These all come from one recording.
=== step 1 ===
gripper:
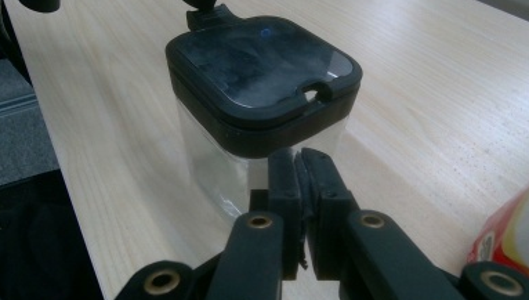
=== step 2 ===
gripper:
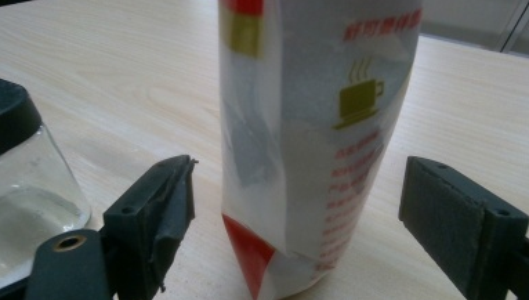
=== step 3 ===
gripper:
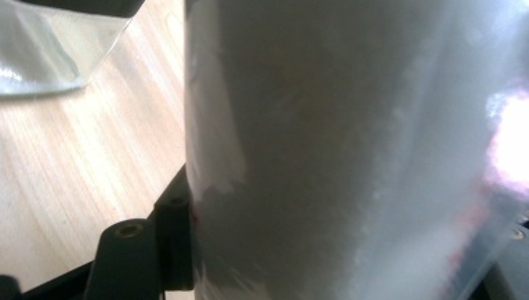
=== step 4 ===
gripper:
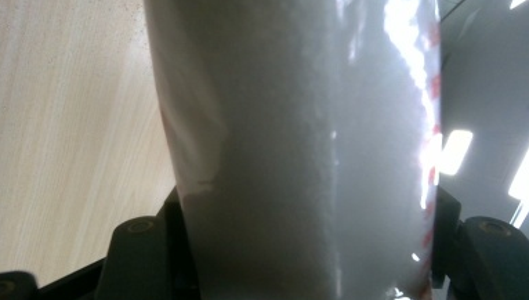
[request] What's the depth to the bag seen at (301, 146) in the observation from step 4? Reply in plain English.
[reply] That's 0.058 m.
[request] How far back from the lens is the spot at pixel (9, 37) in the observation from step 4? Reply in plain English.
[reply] Estimated at 0.152 m.
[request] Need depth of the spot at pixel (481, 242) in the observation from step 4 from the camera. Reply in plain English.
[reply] Around 0.065 m.
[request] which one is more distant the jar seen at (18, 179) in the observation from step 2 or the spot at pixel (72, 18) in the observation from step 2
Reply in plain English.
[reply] The farther one is the spot at pixel (72, 18) in the observation from step 2.
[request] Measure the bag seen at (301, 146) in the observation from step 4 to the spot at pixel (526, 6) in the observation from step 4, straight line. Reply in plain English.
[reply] ~2.873 m
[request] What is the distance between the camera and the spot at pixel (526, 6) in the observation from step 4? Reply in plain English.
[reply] About 2.053 m.
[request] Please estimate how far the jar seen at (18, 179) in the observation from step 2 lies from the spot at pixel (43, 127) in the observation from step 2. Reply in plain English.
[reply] Around 0.023 m, point to point.
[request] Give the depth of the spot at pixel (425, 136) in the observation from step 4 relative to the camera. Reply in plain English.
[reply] Its depth is about 0.062 m.
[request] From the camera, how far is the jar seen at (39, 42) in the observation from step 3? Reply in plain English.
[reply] The depth is 0.186 m.
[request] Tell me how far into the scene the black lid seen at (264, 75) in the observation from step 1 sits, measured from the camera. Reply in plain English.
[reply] Somewhere near 0.123 m.
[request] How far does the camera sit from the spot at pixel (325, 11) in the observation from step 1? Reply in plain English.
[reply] Its depth is about 0.378 m.
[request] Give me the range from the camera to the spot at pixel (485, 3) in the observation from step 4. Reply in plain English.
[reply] About 2.311 m from the camera.
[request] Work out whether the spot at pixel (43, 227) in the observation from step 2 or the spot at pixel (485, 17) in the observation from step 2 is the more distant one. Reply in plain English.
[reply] The spot at pixel (485, 17) in the observation from step 2 sits farther back.
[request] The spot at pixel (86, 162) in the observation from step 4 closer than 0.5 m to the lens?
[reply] yes
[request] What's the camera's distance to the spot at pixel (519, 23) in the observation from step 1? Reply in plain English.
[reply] It's 0.413 m away.
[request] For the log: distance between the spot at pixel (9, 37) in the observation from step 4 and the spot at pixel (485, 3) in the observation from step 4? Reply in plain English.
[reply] roughly 3.047 m
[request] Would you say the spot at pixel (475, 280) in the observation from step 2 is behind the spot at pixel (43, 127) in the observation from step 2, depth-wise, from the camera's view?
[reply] no
